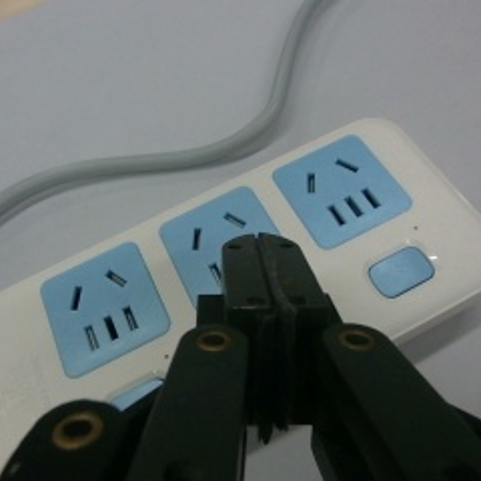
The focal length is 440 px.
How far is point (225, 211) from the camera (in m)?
0.14
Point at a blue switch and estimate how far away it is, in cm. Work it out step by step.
Position in the image: (401, 271)
Edge pixels: (373, 285), (427, 259)
Size in the image = √((427 − 373)² + (285 − 259)²) = 60 px
Actual size ≈ 1.9 cm
Depth = focal length × actual size / size in the image = 440 × 1.9 / 60 = 13.9 cm
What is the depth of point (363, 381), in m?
0.06
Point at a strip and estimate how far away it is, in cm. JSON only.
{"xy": [459, 235], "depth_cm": 13.2}
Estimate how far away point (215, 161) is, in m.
0.19
